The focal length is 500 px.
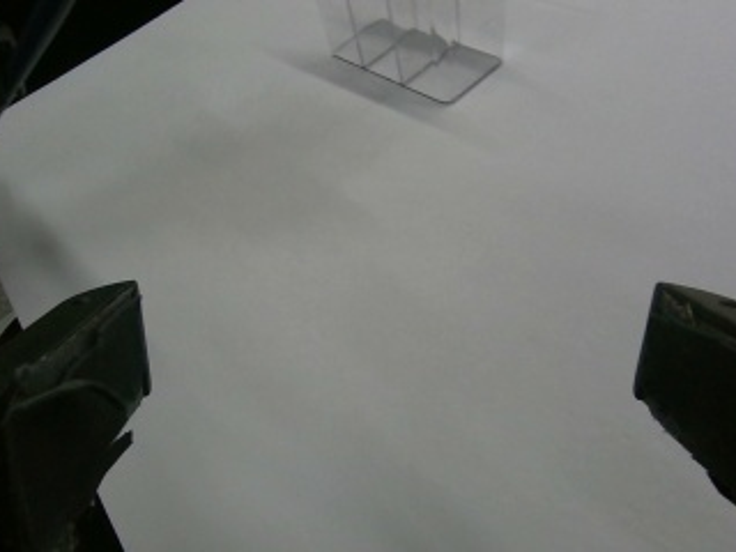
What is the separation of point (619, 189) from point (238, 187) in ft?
0.750

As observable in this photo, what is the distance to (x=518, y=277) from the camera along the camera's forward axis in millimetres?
250

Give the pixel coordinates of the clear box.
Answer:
(419,51)

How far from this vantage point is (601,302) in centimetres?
23.4

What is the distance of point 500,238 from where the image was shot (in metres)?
0.266

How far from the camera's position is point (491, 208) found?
27.8 centimetres

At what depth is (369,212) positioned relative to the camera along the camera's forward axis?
0.294 meters

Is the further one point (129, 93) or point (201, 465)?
point (129, 93)

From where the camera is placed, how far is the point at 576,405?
0.690 feet

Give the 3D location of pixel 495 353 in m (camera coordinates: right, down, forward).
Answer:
(0.058, 0.035, 0.230)

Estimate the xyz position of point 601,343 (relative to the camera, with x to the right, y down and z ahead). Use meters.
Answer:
(0.101, 0.030, 0.223)

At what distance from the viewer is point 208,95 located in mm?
405

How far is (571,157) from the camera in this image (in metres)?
0.287

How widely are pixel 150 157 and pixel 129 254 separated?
0.095m

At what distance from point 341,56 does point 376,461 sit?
0.307 meters

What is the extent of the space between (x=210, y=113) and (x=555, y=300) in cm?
29.5

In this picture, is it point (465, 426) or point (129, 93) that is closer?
point (465, 426)

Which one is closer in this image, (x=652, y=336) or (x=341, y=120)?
(x=652, y=336)
